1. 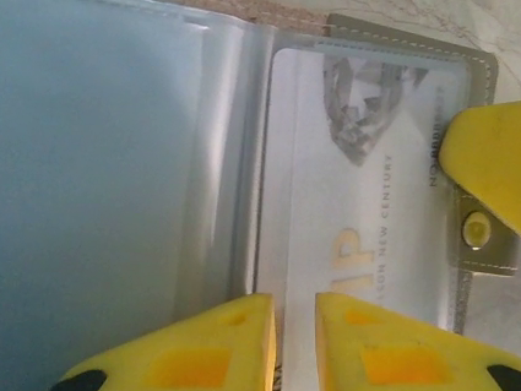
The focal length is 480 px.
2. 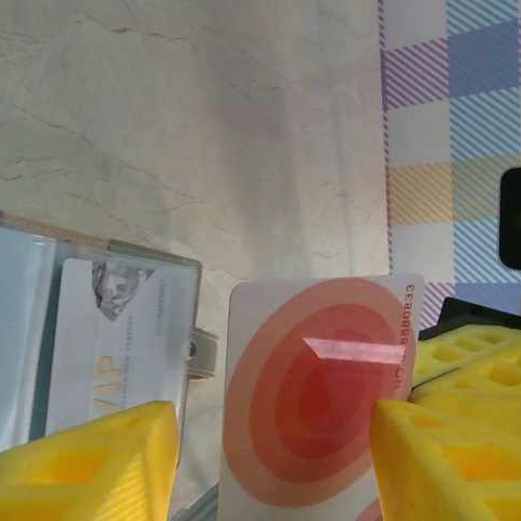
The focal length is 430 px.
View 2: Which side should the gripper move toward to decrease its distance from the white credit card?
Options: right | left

left

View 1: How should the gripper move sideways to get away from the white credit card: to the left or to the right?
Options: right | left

left

